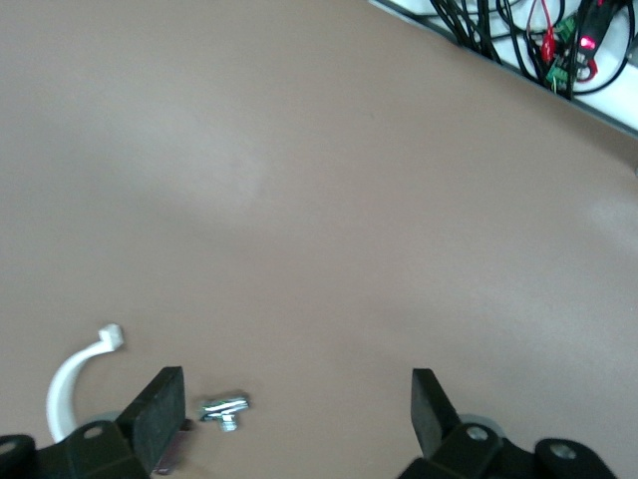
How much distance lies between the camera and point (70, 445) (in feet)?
0.33

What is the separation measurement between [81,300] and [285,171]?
0.988 ft

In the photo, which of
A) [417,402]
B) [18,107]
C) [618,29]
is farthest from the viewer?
[18,107]

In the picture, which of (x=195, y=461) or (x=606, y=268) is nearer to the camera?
(x=606, y=268)

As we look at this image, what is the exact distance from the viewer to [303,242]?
0.46m

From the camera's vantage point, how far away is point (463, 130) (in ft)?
1.47

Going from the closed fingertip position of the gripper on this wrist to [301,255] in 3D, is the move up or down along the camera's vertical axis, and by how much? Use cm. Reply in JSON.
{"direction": "up", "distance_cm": 4.8}

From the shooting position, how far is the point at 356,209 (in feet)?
1.50

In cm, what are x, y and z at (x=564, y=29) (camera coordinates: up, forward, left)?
(24.0, 42.9, -27.2)

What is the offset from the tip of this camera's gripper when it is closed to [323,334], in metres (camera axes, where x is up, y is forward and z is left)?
(-0.046, 0.297, -0.012)

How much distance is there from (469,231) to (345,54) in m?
0.25

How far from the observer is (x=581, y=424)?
1.473 feet

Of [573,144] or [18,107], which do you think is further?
[18,107]

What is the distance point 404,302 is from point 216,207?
0.823 ft

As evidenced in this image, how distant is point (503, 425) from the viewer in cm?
45.3

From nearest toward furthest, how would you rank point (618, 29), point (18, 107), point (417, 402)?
point (417, 402) < point (618, 29) < point (18, 107)

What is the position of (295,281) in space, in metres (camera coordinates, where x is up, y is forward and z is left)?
(-0.045, 0.462, 0.032)

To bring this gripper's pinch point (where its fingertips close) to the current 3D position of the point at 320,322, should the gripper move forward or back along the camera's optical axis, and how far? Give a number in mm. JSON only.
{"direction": "forward", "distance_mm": 297}

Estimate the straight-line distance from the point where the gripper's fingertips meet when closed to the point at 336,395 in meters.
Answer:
0.32

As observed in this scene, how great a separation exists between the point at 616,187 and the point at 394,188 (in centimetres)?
25.5

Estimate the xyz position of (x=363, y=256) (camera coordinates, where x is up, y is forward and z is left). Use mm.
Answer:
(-16, 457, -49)

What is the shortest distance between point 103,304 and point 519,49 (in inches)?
23.00

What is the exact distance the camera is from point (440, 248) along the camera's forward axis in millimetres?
452

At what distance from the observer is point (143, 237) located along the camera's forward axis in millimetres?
471

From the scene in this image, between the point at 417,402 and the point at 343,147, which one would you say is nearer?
the point at 417,402

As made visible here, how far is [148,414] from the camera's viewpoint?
0.12 metres

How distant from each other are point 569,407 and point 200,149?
533mm
